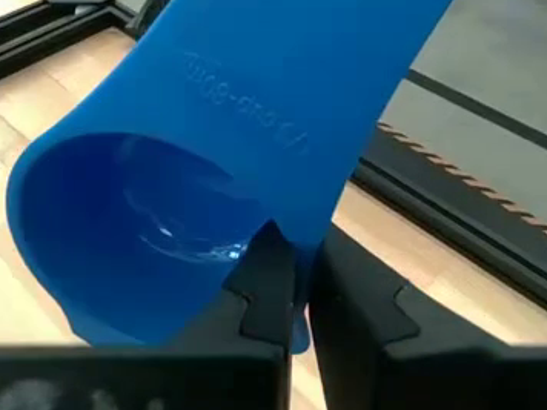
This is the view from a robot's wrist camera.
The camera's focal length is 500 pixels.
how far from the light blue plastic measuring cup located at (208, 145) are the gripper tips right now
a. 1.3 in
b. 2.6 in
a. 1.3 in

